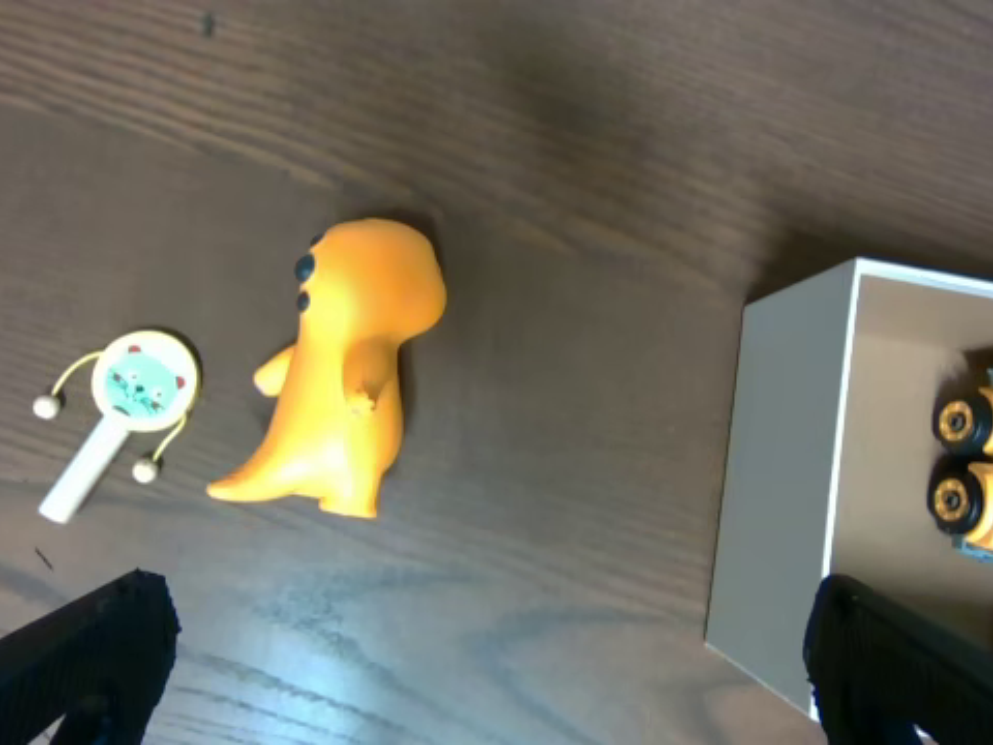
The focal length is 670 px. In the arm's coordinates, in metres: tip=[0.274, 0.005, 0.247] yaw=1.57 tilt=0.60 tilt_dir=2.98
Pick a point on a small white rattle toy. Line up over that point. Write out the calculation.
Small white rattle toy: pixel (147, 371)
Where the gripper would land: (425, 504)
Offset right in the image ≈ -0.141 m
Offset up in the image ≈ 0.066 m
Image right, in the arm's axes = (cos(yaw), sin(yaw)) = (cos(1.57), sin(1.57)) = (0.001, 1.000)
Image up, in the arm's axes = (-sin(yaw), cos(yaw)) = (-1.000, 0.001)
Move = offset right * image right + offset up * image up = -0.141 * (0.001, 1.000) + 0.066 * (-1.000, 0.001) = (-0.066, -0.141) m
Goal = tip + move = (0.274, 0.005) + (-0.066, -0.141) = (0.208, -0.136) m
Length of the move = sqrt((-0.066)^2 + (-0.141)^2) = 0.156 m
Already lined up (within 0.02 m)? 0.156 >= 0.02, so no
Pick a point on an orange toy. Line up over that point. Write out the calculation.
Orange toy: pixel (373, 299)
Where the gripper would land: (425, 504)
Offset right in the image ≈ -0.027 m
Offset up in the image ≈ 0.093 m
Image right, in the arm's axes = (cos(yaw), sin(yaw)) = (cos(1.57), sin(1.57)) = (0.001, 1.000)
Image up, in the arm's axes = (-sin(yaw), cos(yaw)) = (-1.000, 0.001)
Move = offset right * image right + offset up * image up = -0.027 * (0.001, 1.000) + 0.093 * (-1.000, 0.001) = (-0.093, -0.027) m
Goal = tip + move = (0.274, 0.005) + (-0.093, -0.027) = (0.181, -0.022) m
Length of the move = sqrt((-0.093)^2 + (-0.027)^2) = 0.097 m
Already lined up (within 0.02 m)? 0.097 >= 0.02, so no
